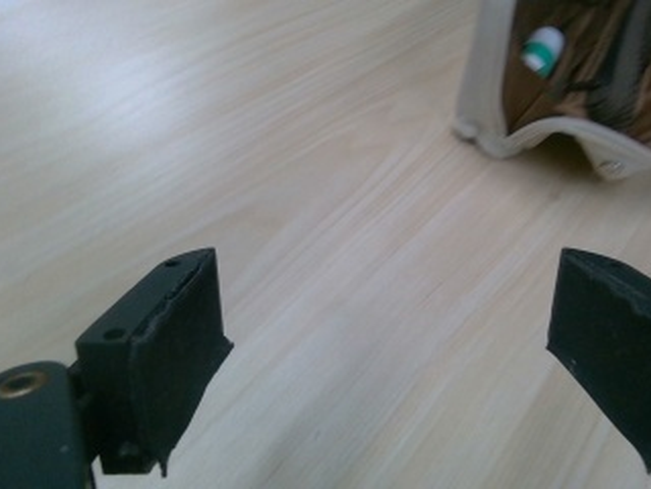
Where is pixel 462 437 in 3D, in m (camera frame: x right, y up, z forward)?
(0.052, -0.072, 0.164)

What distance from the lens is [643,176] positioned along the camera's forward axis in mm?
249

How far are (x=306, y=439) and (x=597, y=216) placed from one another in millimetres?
188

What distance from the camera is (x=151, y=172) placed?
23.2cm

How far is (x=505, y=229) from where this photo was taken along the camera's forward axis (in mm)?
222

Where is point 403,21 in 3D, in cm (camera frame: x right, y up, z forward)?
(6.0, 17.0, 33.3)

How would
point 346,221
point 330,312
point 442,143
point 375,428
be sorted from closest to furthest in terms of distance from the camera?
1. point 375,428
2. point 330,312
3. point 346,221
4. point 442,143

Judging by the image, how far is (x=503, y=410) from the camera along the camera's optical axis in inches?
6.68

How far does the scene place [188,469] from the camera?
15.6 cm

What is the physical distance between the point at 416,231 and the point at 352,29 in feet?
0.606

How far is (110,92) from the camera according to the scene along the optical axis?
0.266 metres

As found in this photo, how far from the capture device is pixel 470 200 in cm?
23.1

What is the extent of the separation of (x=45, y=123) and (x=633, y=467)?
0.322m

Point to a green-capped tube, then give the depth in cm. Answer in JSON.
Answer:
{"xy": [544, 49], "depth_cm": 28.2}

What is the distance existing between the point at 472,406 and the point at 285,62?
23.7 centimetres

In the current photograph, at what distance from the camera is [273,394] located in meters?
0.170

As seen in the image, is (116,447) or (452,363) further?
(452,363)
